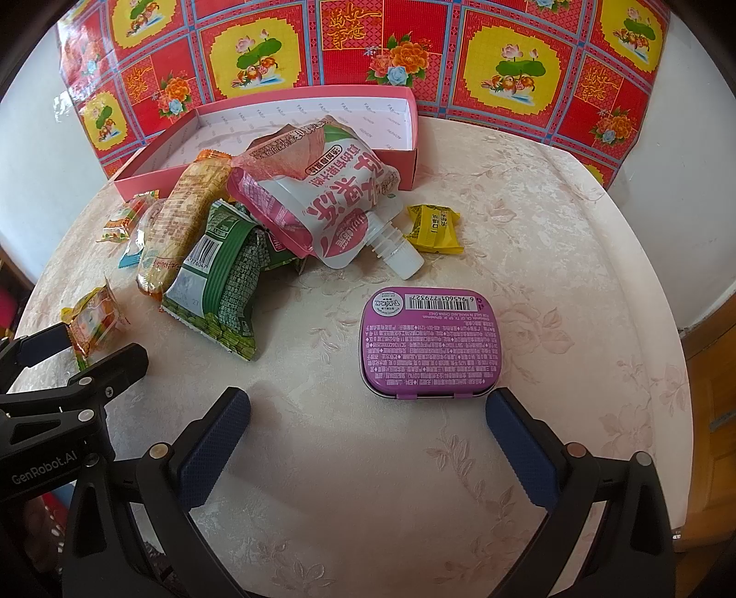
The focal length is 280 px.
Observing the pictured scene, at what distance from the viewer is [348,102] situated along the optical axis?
0.259 metres

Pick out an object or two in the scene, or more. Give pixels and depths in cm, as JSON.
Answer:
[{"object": "purple tin", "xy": [428, 343], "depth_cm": 10.5}, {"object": "small yellow candy", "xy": [435, 228], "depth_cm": 13.8}, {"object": "pink drink pouch", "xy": [322, 203], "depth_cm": 10.7}]

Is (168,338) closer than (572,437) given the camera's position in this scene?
No

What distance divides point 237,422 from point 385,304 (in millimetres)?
75

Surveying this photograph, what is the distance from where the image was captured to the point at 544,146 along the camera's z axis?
0.253 meters

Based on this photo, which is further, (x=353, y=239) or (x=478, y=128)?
(x=478, y=128)

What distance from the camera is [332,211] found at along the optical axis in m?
0.109

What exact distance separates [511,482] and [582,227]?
0.599 ft

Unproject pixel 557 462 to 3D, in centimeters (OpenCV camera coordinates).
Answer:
(5.1, 4.2, 5.6)

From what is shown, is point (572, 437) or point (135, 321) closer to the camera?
point (572, 437)

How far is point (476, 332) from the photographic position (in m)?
0.107

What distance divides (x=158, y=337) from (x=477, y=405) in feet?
0.533

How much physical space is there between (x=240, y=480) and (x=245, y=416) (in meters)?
0.028

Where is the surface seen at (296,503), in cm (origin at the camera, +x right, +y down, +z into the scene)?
(-2.8, 7.5, 8.7)

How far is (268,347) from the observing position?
4.78 inches

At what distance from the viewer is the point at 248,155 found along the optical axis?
0.333ft

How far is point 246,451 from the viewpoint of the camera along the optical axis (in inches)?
3.81

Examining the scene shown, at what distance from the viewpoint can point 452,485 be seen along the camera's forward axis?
92 millimetres
